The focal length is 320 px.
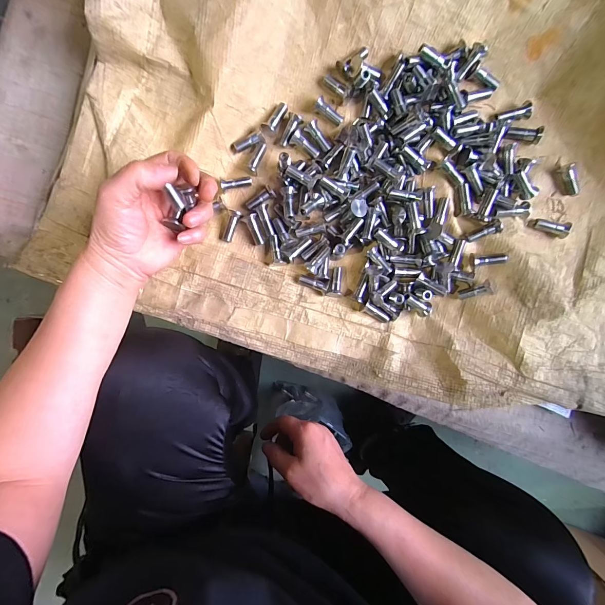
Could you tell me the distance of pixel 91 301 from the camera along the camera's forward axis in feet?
0.838

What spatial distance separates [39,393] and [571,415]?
54.4 cm

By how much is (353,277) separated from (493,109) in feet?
0.830

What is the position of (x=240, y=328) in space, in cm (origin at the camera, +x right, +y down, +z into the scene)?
(-7.1, 3.0, 36.3)

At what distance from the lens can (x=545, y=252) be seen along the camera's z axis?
0.371 m

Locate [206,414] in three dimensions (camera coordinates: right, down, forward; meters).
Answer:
(-0.097, 0.113, 0.322)

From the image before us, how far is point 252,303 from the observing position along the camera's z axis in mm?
362

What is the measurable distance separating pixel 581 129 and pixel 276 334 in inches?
16.35

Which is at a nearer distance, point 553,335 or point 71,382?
point 71,382

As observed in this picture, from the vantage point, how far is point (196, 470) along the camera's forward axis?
33.6cm

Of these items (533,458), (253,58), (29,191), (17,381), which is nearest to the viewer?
(17,381)

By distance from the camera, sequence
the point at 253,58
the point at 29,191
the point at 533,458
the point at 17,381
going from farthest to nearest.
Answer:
the point at 533,458 → the point at 29,191 → the point at 253,58 → the point at 17,381

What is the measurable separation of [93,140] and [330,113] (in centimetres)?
25.4

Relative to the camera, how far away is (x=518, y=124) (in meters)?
0.374

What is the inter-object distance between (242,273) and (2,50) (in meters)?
0.365

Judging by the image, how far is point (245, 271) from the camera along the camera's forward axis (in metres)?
0.363

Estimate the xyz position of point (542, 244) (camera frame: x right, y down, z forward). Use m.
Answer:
(0.281, -0.068, 0.373)

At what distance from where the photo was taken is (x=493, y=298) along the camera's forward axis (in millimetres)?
360

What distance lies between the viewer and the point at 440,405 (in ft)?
1.291

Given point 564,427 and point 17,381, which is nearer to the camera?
point 17,381

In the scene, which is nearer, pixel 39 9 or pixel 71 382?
pixel 71 382

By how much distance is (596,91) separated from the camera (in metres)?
0.335

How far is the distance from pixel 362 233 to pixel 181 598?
1.096ft
